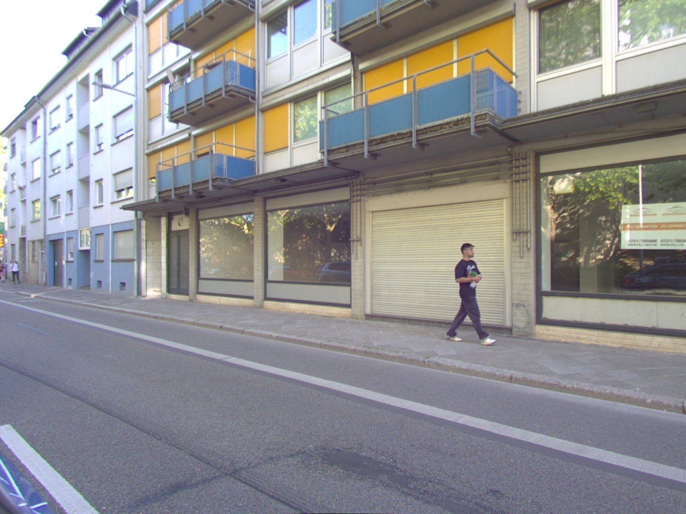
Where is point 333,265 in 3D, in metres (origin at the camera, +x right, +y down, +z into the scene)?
(-0.48, 0.40, 21.25)

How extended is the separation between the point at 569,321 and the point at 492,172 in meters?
3.03

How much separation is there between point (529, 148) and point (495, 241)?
5.81 ft

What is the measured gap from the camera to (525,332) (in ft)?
26.0

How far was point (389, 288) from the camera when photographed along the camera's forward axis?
32.8 feet

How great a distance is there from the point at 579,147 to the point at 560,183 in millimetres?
738

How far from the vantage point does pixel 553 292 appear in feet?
25.1

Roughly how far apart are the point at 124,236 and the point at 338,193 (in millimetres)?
13791

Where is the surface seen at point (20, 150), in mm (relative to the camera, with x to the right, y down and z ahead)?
(-25718, -8313, 34118)

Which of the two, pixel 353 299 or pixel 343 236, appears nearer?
pixel 353 299

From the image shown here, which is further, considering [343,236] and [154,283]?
[343,236]

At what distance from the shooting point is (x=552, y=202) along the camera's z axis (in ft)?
27.1

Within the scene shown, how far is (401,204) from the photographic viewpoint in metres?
9.77

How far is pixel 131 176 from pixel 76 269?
870cm

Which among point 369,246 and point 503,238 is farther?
point 369,246

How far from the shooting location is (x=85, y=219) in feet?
77.9

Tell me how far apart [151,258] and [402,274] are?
13.1 meters

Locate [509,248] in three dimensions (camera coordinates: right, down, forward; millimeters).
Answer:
(3170, -163, 8146)

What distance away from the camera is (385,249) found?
10.1 meters

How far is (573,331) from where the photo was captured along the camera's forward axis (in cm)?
740

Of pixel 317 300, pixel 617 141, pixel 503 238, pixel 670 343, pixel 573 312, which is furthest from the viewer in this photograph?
pixel 317 300

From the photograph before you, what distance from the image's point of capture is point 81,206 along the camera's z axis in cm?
2484

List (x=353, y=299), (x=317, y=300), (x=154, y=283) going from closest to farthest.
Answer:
(x=353, y=299) → (x=317, y=300) → (x=154, y=283)
